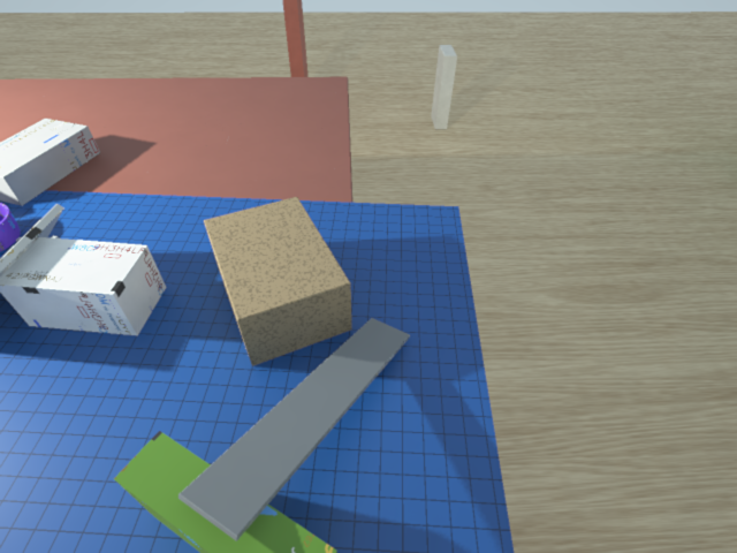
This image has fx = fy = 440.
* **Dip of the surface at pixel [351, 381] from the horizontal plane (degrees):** 20°
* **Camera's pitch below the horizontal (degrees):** 45°
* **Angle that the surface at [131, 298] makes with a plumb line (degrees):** 0°
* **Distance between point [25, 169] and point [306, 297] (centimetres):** 44.4 cm
